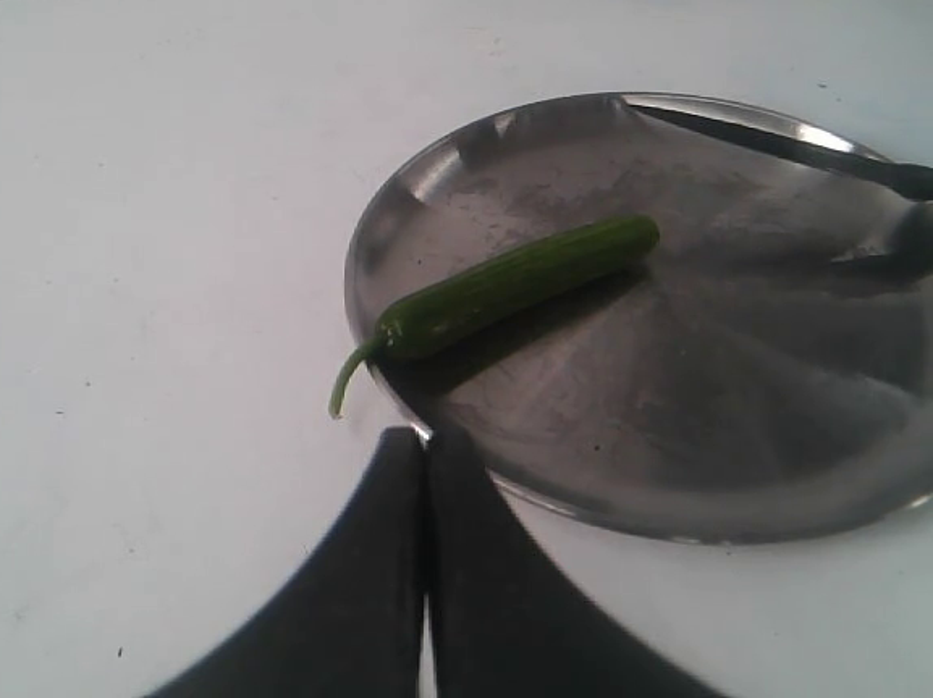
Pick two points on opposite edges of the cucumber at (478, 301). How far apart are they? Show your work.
True span ≈ 14.2 cm
Edges: (340, 373), (642, 216)
Apparent span = sqrt((642 - 340)^2 + (373 - 216)^2) = 340 px
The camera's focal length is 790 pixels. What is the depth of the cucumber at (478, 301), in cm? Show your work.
Distance from the camera = focal length * true span / apparent span = 790 * 14.2 / 340 = 33.0 cm
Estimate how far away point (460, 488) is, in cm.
9.5
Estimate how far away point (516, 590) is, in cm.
7.5
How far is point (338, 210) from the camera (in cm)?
39.3
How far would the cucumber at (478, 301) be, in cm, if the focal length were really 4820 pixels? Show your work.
Distance from the camera = focal length * true span / apparent span = 4820 * 14.2 / 340 = 201.3 cm
